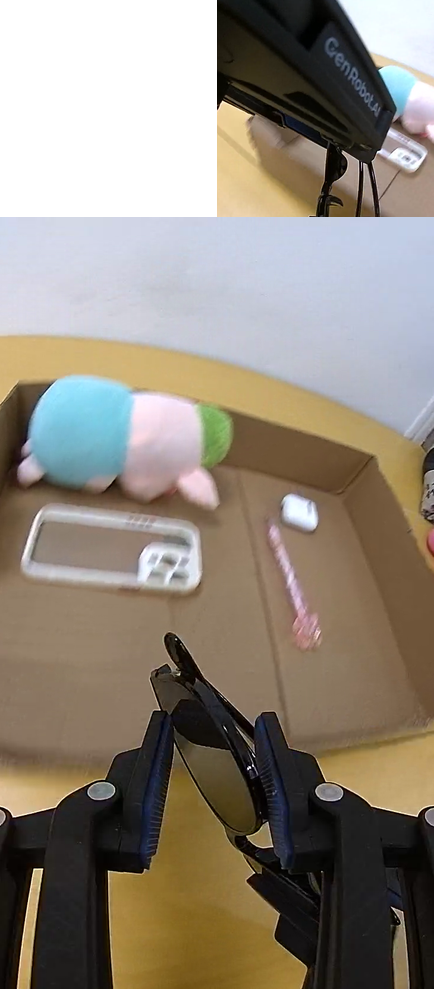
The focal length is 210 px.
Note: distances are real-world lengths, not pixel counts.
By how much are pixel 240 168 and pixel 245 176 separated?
0.02 meters

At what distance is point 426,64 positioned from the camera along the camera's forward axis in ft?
2.89

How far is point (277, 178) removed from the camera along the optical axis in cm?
28.5

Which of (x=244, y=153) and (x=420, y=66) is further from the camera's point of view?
(x=420, y=66)

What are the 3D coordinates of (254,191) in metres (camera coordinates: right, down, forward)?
(-0.101, 0.110, 0.263)

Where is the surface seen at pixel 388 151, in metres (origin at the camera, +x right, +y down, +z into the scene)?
(0.112, 0.073, 0.354)

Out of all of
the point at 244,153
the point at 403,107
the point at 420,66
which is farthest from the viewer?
the point at 420,66

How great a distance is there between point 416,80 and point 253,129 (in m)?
0.35

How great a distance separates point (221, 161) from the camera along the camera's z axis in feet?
1.00

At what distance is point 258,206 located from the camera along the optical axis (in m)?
0.24

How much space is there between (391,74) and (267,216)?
0.38 meters

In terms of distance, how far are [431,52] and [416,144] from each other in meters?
0.65

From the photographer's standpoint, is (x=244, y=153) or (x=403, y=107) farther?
(x=403, y=107)

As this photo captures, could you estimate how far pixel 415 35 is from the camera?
870 millimetres

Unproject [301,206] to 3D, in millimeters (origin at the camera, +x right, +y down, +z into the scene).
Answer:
(-34, 126, 251)

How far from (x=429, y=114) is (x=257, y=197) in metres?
0.36

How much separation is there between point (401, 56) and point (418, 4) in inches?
10.93

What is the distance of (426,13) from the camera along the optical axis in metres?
0.80

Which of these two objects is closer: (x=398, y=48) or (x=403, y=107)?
(x=403, y=107)

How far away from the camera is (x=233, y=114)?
0.43 meters

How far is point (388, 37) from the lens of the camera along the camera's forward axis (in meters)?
0.96

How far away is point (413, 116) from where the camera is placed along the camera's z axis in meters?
0.42

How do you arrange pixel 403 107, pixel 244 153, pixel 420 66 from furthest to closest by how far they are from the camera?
pixel 420 66 > pixel 403 107 > pixel 244 153
